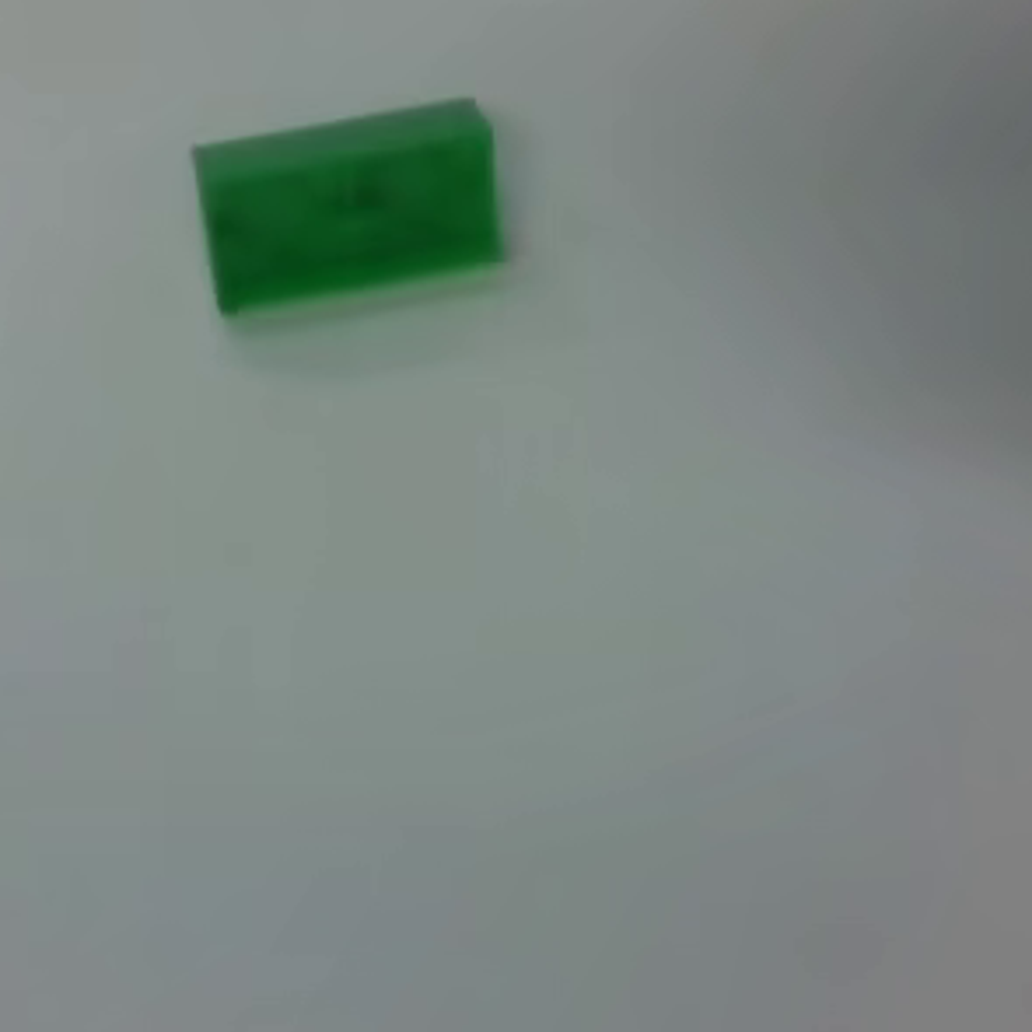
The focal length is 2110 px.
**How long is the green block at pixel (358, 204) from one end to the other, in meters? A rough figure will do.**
0.03 m

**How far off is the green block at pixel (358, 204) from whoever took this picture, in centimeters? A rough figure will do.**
22 cm

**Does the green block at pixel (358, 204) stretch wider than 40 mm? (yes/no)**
No

